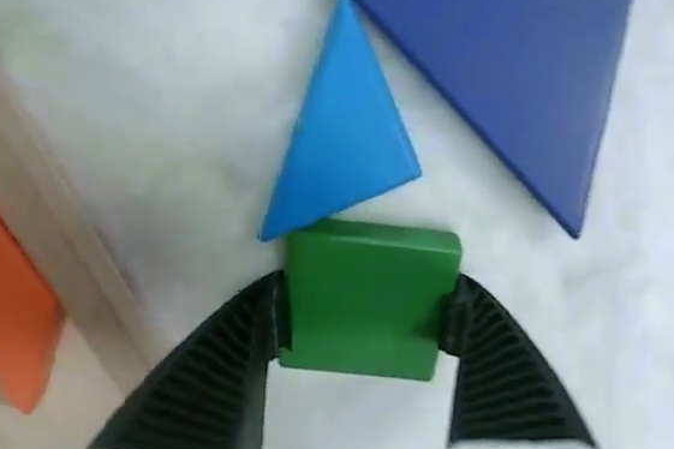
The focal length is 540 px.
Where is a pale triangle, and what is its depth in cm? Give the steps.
Position in the image: (344, 151)
Edges: (299, 115), (414, 154)
Size in the image = sqrt((414 - 299)**2 + (154 - 115)**2) = 121 px
Physical size ~ 2.1 cm
Distance from the camera = focal length * physical size / size in the image = 540 * 2.1 / 121 = 9.4 cm
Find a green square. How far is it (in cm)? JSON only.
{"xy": [369, 289], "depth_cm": 11.0}
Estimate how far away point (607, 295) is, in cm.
11.2
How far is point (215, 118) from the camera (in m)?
0.098
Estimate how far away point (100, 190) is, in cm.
10.6
